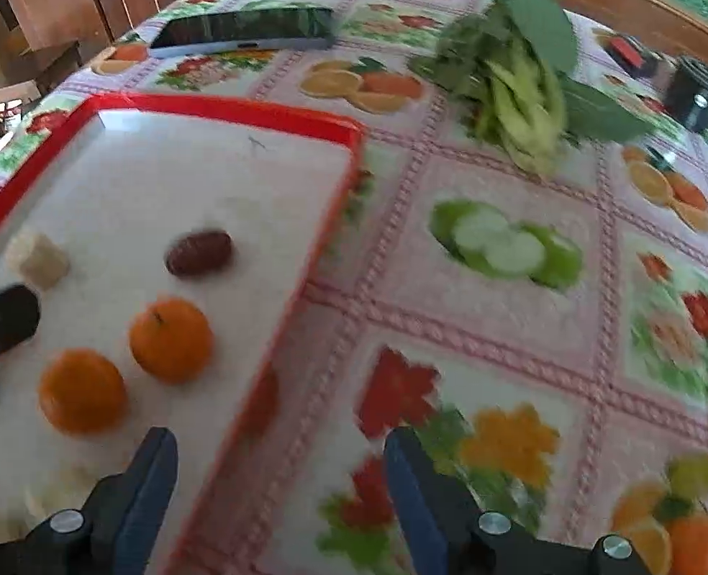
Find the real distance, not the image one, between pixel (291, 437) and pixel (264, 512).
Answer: 3.2 centimetres
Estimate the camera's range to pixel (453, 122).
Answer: 27.8 centimetres
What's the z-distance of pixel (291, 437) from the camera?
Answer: 16.5 centimetres
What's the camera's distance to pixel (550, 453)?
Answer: 16.4 centimetres
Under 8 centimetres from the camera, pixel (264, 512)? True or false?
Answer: False
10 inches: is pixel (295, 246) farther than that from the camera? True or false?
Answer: False
